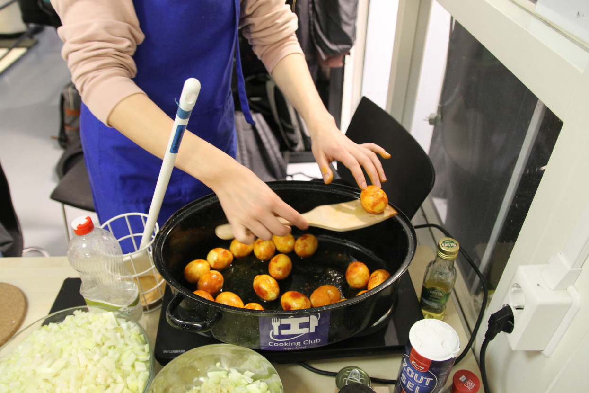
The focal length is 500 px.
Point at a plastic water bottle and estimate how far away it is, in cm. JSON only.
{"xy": [102, 269], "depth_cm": 70.5}
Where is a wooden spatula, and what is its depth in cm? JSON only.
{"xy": [329, 218], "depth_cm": 74.6}
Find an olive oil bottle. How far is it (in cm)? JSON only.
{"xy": [439, 280], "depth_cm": 72.3}
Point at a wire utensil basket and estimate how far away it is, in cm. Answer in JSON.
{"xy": [138, 256], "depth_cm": 77.0}
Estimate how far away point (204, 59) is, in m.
0.864
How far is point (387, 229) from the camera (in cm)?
77.0
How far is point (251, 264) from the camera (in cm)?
79.0
